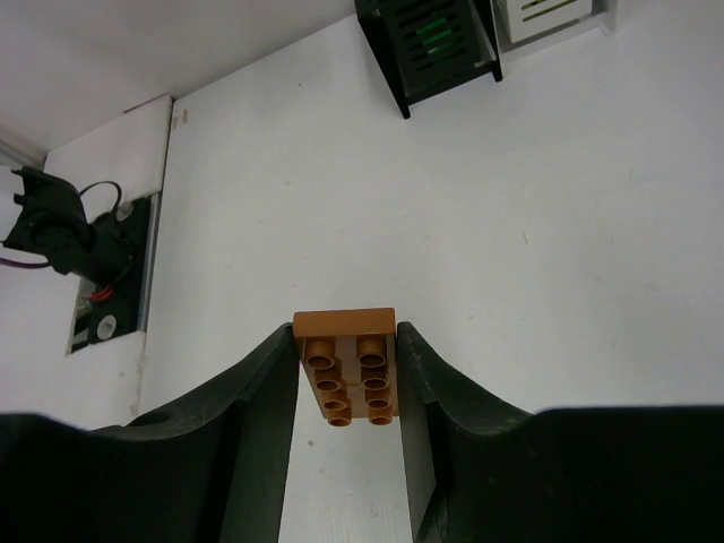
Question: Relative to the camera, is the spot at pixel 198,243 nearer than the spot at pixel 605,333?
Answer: No

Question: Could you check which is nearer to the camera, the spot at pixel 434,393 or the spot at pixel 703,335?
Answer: The spot at pixel 434,393

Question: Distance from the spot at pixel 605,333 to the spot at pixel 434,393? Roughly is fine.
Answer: Approximately 29 cm

